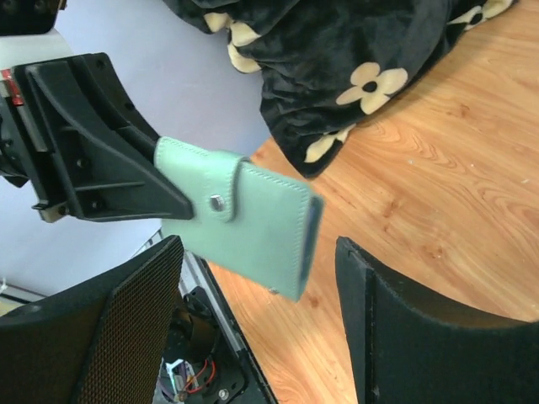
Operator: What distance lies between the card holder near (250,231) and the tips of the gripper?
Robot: 0.058 metres.
